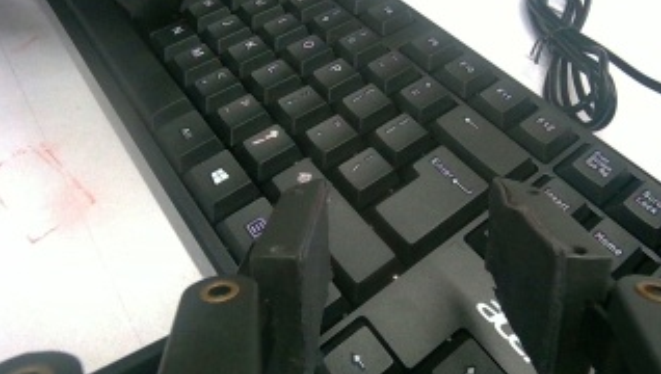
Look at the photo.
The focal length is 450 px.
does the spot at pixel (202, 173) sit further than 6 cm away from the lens Yes.
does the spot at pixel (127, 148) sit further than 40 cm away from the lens No.
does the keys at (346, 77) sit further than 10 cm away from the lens Yes.
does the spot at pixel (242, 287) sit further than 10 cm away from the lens No.
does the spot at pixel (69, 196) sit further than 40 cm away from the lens No.
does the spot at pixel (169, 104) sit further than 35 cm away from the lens No.
